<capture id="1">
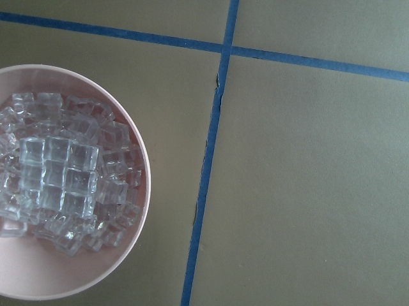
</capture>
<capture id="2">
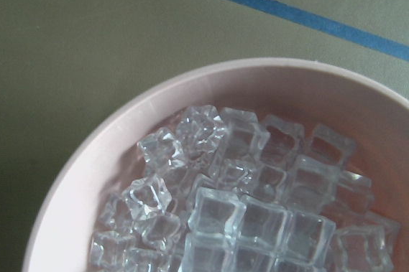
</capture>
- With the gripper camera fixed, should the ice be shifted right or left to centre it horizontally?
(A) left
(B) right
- A
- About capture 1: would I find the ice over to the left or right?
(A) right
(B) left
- B
